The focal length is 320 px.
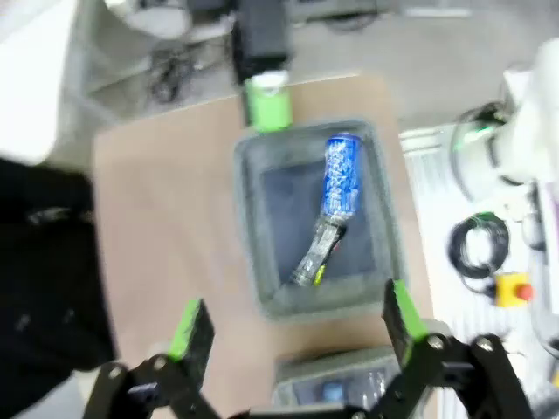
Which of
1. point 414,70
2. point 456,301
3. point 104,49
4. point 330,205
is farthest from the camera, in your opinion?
point 104,49

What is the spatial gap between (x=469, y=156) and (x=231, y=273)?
0.537 meters

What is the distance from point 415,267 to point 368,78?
354 millimetres

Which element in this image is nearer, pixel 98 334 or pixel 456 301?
pixel 98 334

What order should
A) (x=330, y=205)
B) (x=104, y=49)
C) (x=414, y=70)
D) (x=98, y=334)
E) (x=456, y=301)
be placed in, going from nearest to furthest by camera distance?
1. (x=330, y=205)
2. (x=98, y=334)
3. (x=456, y=301)
4. (x=414, y=70)
5. (x=104, y=49)

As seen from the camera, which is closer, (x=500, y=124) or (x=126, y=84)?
(x=500, y=124)

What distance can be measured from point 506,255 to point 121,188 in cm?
83.3

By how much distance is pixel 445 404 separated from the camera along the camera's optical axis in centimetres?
58.8

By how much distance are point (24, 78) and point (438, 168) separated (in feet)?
3.848

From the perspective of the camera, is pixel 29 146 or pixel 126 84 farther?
pixel 126 84

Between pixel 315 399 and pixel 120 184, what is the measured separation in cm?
54.5

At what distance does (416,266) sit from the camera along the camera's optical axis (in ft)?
1.635

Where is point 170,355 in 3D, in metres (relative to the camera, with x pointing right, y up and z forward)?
(-0.041, -0.053, 0.106)

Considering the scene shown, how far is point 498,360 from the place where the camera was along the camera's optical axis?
0.075m

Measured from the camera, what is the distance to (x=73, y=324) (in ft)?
1.605

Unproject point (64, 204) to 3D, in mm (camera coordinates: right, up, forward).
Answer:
(-435, 19, 538)

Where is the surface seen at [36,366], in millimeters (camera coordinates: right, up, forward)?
(-429, -268, 392)

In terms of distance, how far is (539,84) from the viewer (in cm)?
32.1

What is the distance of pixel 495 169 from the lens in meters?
0.482

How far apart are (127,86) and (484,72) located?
203.3 centimetres

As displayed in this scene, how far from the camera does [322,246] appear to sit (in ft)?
1.554

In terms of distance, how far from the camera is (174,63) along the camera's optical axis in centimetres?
155.0

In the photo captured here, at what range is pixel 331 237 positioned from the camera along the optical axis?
475 mm
